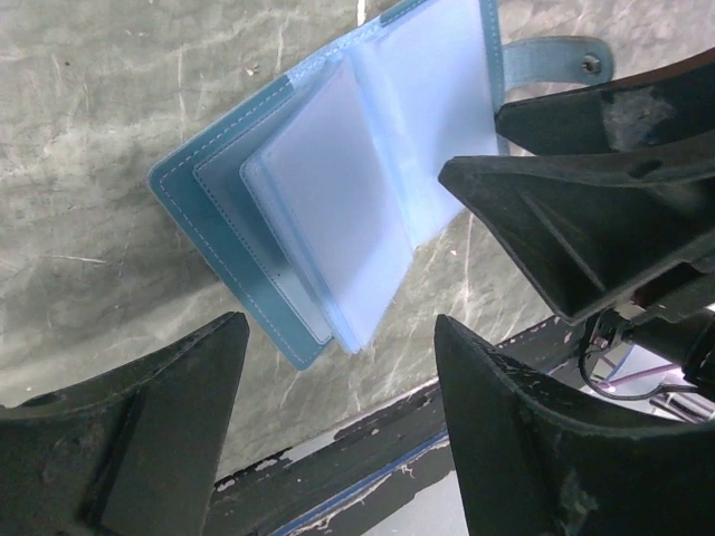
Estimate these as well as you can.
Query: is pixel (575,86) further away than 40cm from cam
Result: No
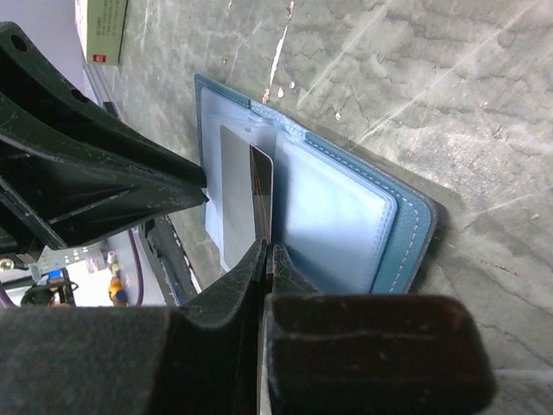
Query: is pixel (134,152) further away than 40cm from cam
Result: No
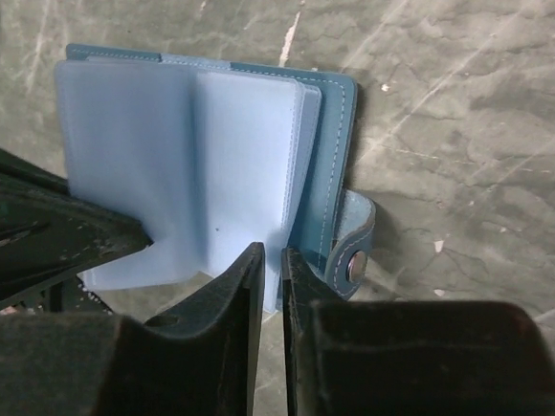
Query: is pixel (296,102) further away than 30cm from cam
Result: No
